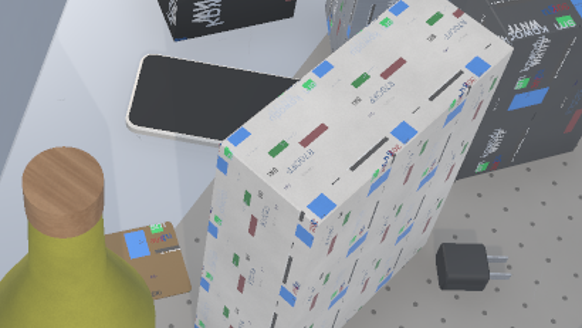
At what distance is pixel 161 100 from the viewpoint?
2.639 feet

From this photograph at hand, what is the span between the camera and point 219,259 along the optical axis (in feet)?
2.043

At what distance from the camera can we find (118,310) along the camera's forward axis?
480 mm

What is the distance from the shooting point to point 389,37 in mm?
594

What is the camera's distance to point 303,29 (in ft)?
2.856

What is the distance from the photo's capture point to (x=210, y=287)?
0.654 metres

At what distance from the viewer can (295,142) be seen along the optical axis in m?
0.549

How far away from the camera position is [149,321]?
0.507 m
